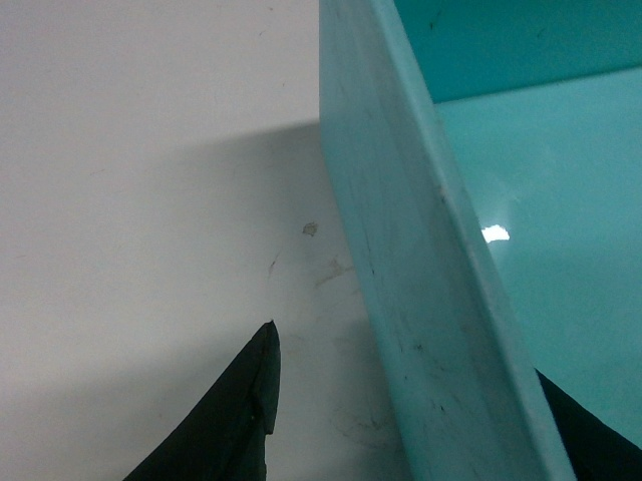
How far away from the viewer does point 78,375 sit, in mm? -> Roughly 130 mm.
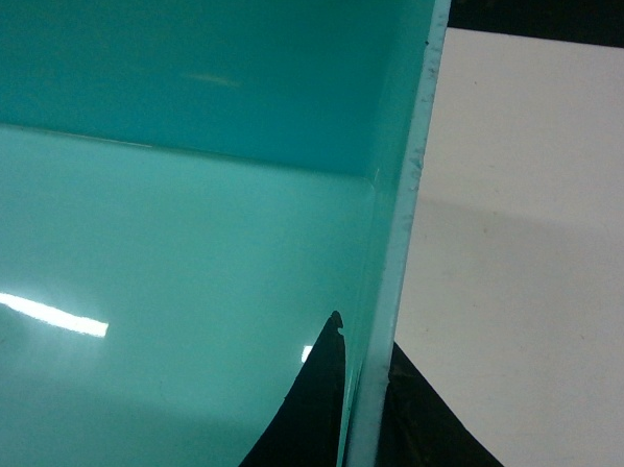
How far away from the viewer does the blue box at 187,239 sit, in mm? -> Roughly 192 mm.
